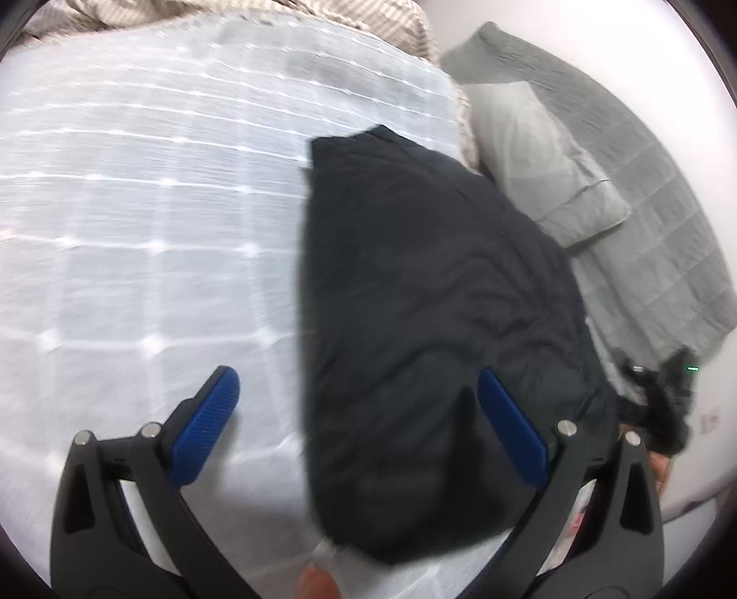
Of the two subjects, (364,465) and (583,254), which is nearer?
(364,465)

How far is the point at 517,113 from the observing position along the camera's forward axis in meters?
0.67

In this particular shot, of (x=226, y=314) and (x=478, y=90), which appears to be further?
(x=478, y=90)

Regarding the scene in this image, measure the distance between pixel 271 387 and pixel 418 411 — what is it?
0.09 meters

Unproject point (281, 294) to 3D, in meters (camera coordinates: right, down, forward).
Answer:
(-0.054, 0.000, 0.190)

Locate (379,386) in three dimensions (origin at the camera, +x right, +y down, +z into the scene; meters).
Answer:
(0.010, 0.045, 0.133)

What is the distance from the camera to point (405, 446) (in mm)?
119

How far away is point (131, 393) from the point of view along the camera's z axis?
0.343ft

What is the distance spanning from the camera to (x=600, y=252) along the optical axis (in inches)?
24.28

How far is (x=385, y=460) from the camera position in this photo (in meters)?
0.12

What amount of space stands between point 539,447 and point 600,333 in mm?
867

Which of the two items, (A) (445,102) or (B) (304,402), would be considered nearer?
(B) (304,402)

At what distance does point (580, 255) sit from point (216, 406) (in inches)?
37.41

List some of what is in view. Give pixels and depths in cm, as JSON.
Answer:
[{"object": "dark jacket", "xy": [427, 322], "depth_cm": 14.2}, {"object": "checked white sheet", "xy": [137, 207], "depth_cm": 15.1}, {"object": "grey pillow", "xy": [544, 171], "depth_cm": 63.2}]

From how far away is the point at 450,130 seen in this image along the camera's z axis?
58.8 centimetres

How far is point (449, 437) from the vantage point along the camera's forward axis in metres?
0.12

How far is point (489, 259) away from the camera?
168mm

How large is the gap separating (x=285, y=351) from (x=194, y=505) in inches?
4.34
